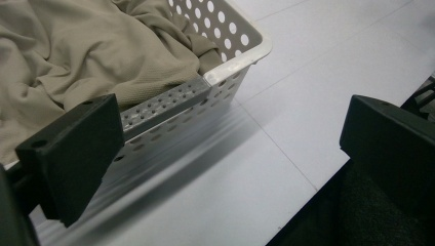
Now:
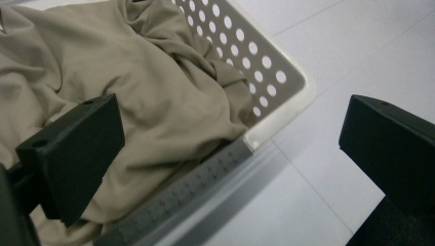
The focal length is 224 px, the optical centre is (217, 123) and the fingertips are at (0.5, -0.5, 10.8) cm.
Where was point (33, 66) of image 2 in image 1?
[24, 35]
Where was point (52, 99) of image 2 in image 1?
[40, 63]
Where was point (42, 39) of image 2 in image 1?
[34, 13]
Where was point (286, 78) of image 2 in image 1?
[249, 40]
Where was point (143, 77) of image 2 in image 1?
[124, 43]
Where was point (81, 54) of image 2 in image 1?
[69, 26]
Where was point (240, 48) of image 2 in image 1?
[211, 19]
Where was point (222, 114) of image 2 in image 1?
[190, 66]
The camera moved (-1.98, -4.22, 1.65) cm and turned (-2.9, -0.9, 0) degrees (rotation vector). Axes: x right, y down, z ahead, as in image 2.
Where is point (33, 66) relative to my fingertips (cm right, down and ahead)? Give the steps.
Same point in image 1: (24, 35)
Lens distortion: small
With the camera's turn undone = (24, 35) rotated by (2.9, 0.9, 0) degrees = (26, 23)
Shift in y = 23 - 66 = -43 px
Pixels from centre = 23 - 123 = -100 px
Depth = (focal length * move down - pixels from centre * move ahead) / shift = (224 * (-4.22) - (-100) * 1.65) / (-43) = (-945.28 - (-165)) / (-43) = -780.28 / (-43) = 18.1 cm
Right of the camera ~ -15.1 cm
Down from the camera ~ -4.7 cm
From the fingertips = (right, down, depth) - fingertips = (-15.1, -4.7, 18.1) - (0.5, -0.5, 10.8) = (-15.6, -4.2, 7.3) cm
If I closed now, would that point be between the fingertips? no
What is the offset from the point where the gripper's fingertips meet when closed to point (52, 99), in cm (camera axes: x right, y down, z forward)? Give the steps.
Same point in image 1: (40, 63)
Lens distortion: small
With the camera's turn undone = (40, 63) rotated by (2.9, 0.9, 0) degrees = (43, 51)
Shift in y = 51 - 99 = -48 px
Pixels from centre = 51 - 123 = -72 px
Depth = (focal length * move down - pixels from centre * move ahead) / shift = (224 * (-4.22) - (-72) * 1.65) / (-48) = (-945.28 - (-118.8)) / (-48) = -826.48 / (-48) = 17.2 cm
Right of the camera = (x - centre x) * depth / focal length = (52 - 217) * 17.2 / 224 = -12.7 cm
Down from the camera = (y - centre y) * depth / focal length = (99 - 123) * 17.2 / 224 = -1.8 cm
From the fingertips = (right, down, depth) - fingertips = (-12.7, -1.8, 17.2) - (0.5, -0.5, 10.8) = (-13.2, -1.3, 6.4) cm
If I closed now, would that point be between the fingertips? no
